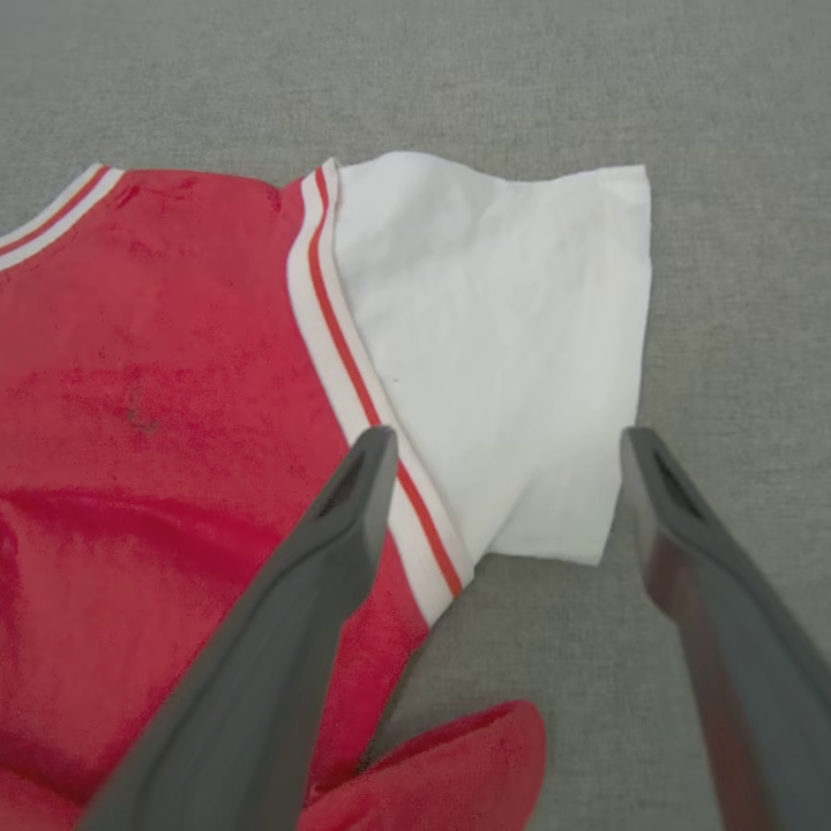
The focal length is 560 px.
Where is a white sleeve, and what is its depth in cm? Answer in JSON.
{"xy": [496, 272], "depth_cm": 19.1}
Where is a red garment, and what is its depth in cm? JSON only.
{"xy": [55, 436], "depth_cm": 17.7}
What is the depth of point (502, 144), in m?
0.216
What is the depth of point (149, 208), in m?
0.211
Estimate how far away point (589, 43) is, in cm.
23.6
